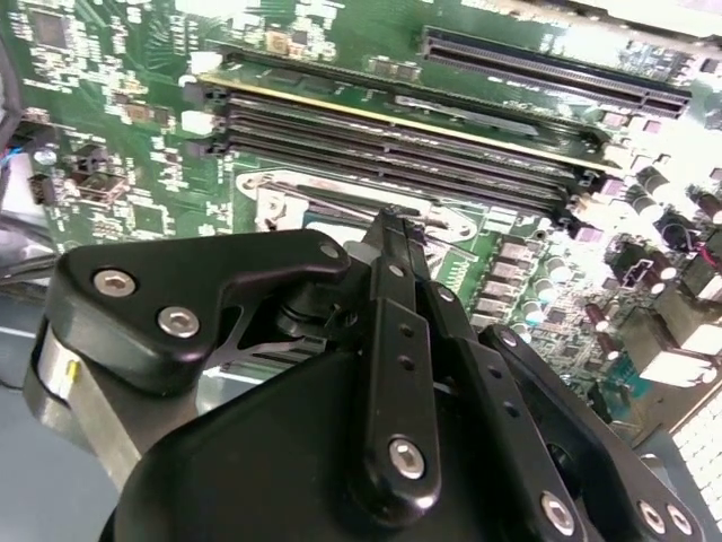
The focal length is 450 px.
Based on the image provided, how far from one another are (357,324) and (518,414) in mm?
38

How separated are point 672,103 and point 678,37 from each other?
0.077 m

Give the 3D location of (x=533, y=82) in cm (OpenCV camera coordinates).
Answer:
(5.7, -6.1, 14.7)

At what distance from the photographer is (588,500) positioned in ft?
0.281

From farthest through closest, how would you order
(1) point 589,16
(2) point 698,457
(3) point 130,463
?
(2) point 698,457
(1) point 589,16
(3) point 130,463

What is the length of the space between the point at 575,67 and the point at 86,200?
0.633ft

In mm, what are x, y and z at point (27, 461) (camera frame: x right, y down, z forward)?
(-150, 87, 201)

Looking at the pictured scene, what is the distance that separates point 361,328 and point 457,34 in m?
0.107

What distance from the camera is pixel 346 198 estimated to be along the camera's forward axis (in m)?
0.186

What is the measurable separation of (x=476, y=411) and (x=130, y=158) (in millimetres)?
173

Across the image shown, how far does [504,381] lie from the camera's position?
0.295 feet

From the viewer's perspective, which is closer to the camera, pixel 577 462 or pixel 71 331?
pixel 71 331

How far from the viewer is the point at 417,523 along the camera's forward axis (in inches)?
2.43

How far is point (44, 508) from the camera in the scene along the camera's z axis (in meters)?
0.188

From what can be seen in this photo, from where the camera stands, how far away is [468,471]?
74 millimetres

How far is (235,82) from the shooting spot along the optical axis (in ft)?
0.433

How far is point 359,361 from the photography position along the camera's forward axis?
0.281 feet

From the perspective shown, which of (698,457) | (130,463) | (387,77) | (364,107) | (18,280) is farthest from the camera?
(18,280)

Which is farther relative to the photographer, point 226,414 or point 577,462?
point 577,462

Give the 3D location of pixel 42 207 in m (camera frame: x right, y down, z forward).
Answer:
(-0.148, -0.029, 0.206)

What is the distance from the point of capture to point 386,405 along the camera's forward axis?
69mm

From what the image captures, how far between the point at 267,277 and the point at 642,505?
0.081 metres

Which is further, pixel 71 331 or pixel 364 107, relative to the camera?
pixel 364 107
